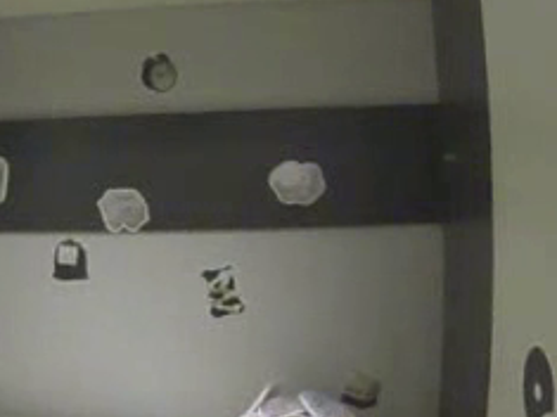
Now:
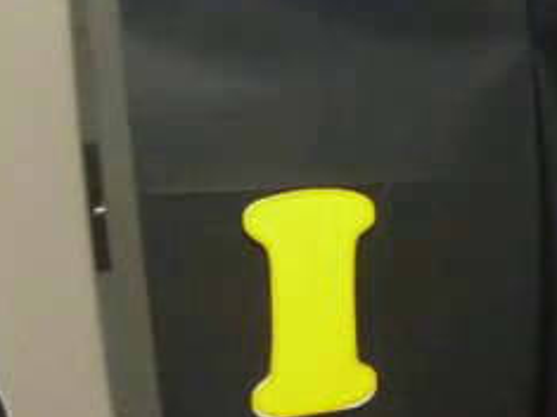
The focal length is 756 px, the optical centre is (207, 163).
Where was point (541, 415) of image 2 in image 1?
out of view
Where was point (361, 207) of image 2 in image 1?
out of view
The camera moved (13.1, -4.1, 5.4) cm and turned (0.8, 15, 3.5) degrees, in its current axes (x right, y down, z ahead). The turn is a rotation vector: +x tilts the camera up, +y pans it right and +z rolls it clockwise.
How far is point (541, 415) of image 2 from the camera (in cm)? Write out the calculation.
In image 1: out of view, so can't triangulate
Estimated depth ≈ 98.8 cm
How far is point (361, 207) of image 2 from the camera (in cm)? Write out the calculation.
In image 1: out of view, so can't triangulate
Estimated depth ≈ 94.9 cm
